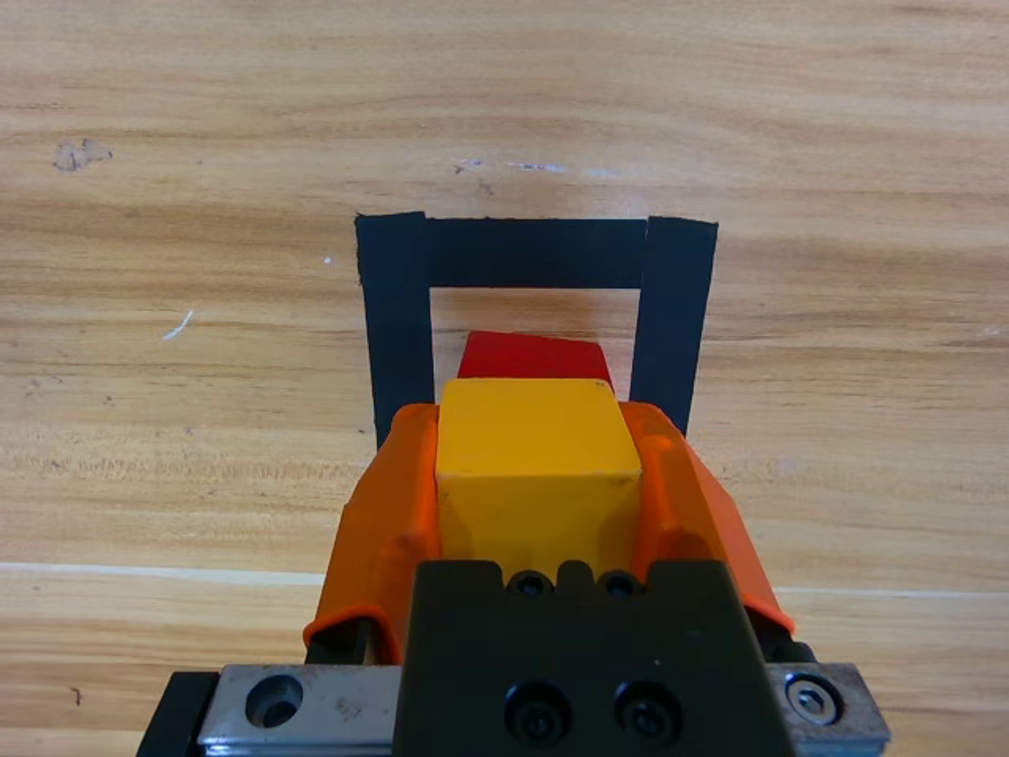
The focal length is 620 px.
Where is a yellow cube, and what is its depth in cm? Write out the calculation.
Location: (538, 469)
Opposite edges: (437, 479), (639, 479)
Size in the image = 639 - 437 = 202 px
Actual size ≈ 3.8 cm
Depth = focal length × actual size / size in the image = 620 × 3.8 / 202 = 11.7 cm
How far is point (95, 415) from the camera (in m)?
0.205
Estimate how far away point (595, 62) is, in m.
0.158
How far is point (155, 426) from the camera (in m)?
0.206
